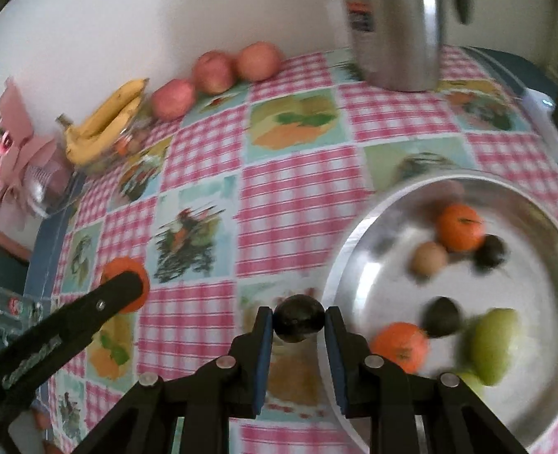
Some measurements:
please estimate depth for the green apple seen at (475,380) 96 mm
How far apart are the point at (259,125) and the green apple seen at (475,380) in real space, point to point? 323 mm
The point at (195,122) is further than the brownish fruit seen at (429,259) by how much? 200 mm
